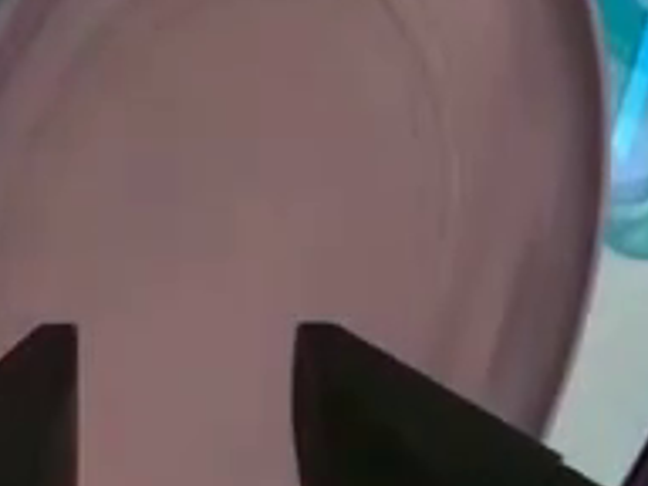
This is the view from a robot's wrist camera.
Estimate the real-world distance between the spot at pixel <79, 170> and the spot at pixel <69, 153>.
4 mm
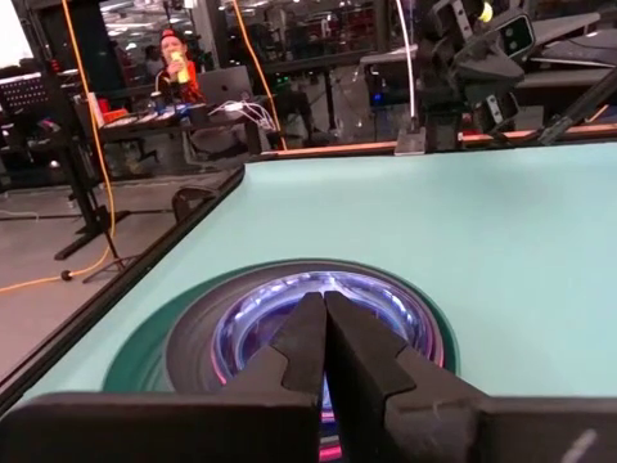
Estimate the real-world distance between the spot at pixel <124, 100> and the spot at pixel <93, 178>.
715 mm
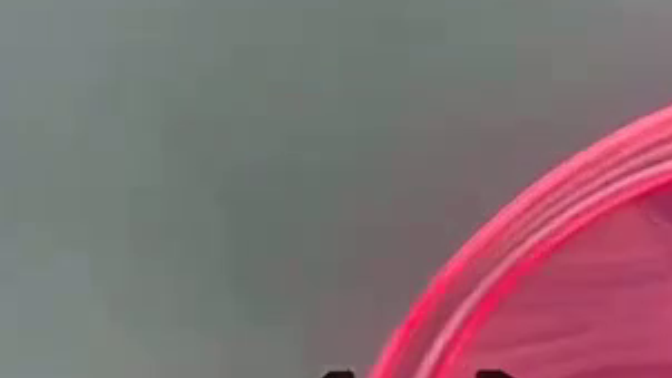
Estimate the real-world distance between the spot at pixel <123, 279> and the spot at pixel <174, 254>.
9 mm
